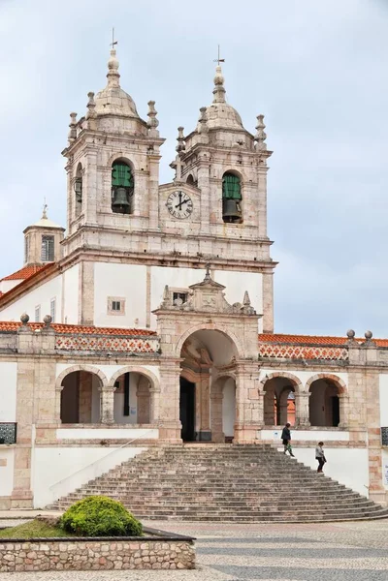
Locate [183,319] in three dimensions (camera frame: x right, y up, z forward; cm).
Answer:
(-35, -100, 3462)

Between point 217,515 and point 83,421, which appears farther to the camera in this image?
point 83,421

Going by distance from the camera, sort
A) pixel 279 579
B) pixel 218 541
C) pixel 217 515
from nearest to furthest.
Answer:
1. pixel 279 579
2. pixel 218 541
3. pixel 217 515

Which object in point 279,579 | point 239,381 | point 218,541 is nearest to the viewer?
point 279,579

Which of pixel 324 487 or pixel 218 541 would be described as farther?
pixel 324 487

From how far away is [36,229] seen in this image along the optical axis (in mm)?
60406

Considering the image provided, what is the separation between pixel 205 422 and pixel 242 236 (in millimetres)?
8189

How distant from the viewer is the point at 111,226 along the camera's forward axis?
127ft

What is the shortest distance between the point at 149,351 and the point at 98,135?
32.5 ft

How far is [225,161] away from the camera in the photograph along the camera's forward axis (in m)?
41.4

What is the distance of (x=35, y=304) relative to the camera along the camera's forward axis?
1737 inches

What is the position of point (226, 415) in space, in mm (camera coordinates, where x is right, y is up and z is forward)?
(1220, -4716, 37344)

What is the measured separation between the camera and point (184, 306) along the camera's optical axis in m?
34.7

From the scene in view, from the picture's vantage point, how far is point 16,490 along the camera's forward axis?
3141 cm

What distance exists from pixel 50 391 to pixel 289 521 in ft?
29.2

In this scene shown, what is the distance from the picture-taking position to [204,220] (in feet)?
132

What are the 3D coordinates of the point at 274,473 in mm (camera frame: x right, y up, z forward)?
(2563, -5887, 31859)

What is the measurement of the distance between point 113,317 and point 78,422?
464 cm

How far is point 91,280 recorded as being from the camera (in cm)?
3784

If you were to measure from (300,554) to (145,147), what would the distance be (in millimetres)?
22672

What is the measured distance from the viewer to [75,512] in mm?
18734

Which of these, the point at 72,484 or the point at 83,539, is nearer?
the point at 83,539

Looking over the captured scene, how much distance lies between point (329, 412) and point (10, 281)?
962 inches
